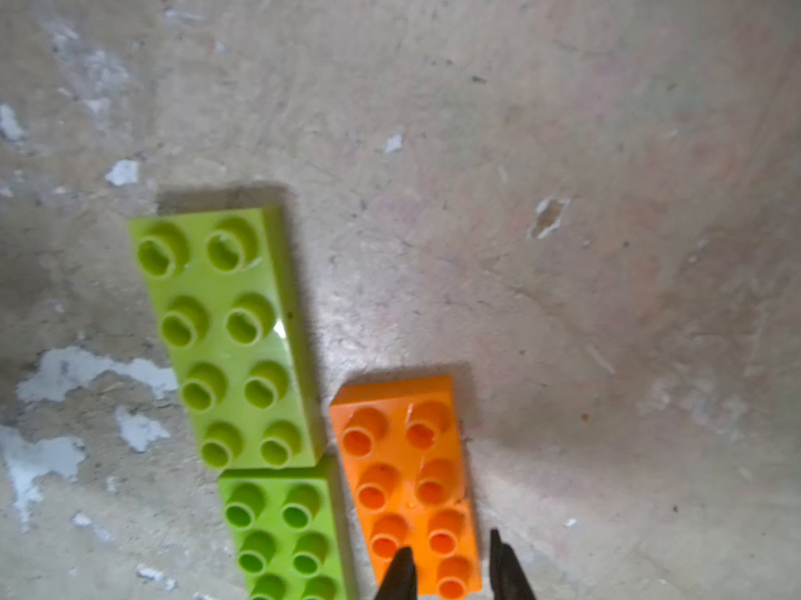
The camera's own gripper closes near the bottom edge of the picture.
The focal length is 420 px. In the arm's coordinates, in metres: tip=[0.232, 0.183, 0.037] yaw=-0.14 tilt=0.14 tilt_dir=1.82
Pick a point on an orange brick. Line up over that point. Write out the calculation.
Orange brick: at (396, 419)
Spot straight below the gripper: (456, 508)
Gap right in the image ≈ -0.016 m
Gap up in the image ≈ 0.024 m
Image right, in the arm's axes = (cos(yaw), sin(yaw)) = (cos(-0.14), sin(-0.14)) = (0.990, -0.140)
Image up, in the arm's axes = (-sin(yaw), cos(yaw)) = (0.140, 0.990)
Move = gap right · image right + gap up · image up = -0.016 · (0.990, -0.140) + 0.024 · (0.140, 0.990) = (-0.012, 0.026) m
New position = tip + move = (0.232, 0.183) + (-0.012, 0.026) = (0.220, 0.209) m
Length of the move = √((-0.012)² + 0.026²) = 0.029 m
Lined up before moving (within 0.02 m)? 0.029 ≥ 0.02, so no
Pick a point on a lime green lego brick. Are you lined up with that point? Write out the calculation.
Lime green lego brick: at (214, 266)
Spot straight below the gripper: (456, 508)
Gap right in the image ≈ -0.054 m
Gap up in the image ≈ 0.061 m
Image right, in the arm's axes = (cos(yaw), sin(yaw)) = (cos(-0.14), sin(-0.14)) = (0.990, -0.140)
Image up, in the arm's axes = (-sin(yaw), cos(yaw)) = (0.140, 0.990)
Move = gap right · image right + gap up · image up = -0.054 · (0.990, -0.140) + 0.061 · (0.140, 0.990) = (-0.045, 0.068) m
New position = tip + move = (0.232, 0.183) + (-0.045, 0.068) = (0.187, 0.251) m
Length of the move = √((-0.045)² + 0.068²) = 0.082 m
Lined up (within 0.02 m)? 0.082 ≥ 0.02, so no
